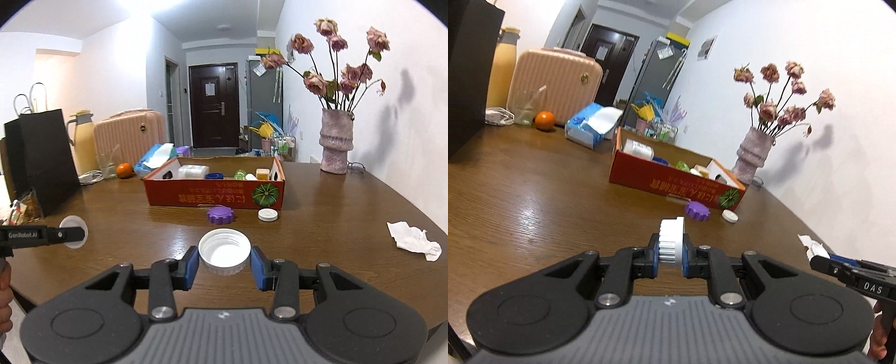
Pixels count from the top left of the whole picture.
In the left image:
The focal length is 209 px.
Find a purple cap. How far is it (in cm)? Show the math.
Position in the image: (220, 214)
Endpoints: (207, 215), (234, 215)
Span in the image = 234 - 207 = 27 px
True span ≈ 5.5 cm
Depth = focal length · true span / span in the image = 209 · 5.5 / 27 = 42.6 cm
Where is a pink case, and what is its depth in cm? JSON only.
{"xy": [128, 134], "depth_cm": 73.1}
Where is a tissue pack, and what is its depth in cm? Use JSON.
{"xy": [154, 159], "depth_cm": 66.5}
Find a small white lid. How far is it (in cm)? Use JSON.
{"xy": [267, 214], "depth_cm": 42.6}
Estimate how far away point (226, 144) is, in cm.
500.2
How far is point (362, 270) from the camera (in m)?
0.265
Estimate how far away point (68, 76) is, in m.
2.416
